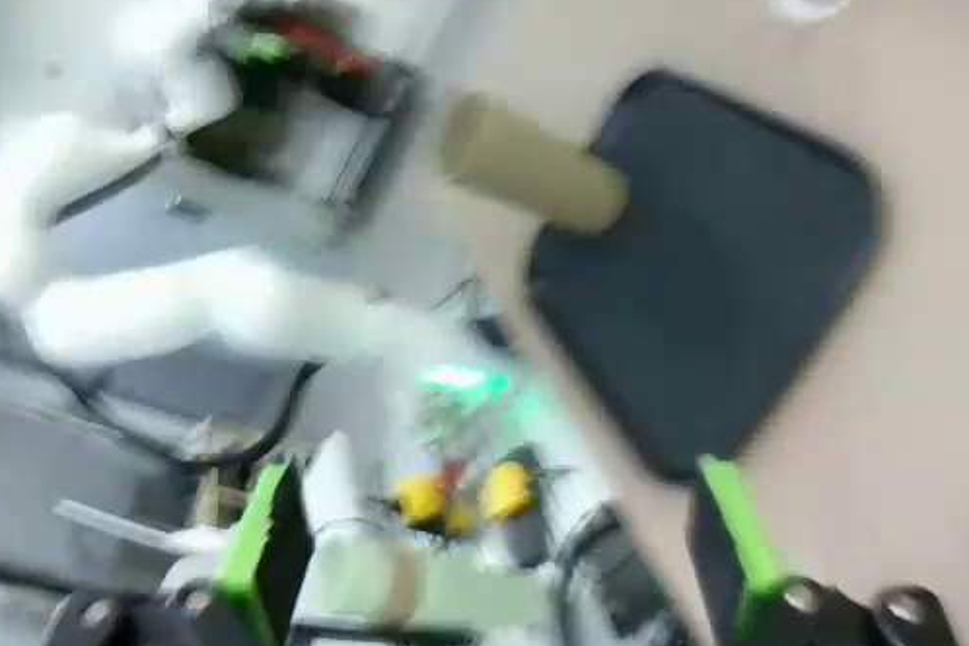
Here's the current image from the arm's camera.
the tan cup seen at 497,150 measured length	0.171 m
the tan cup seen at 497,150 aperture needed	0.065 m
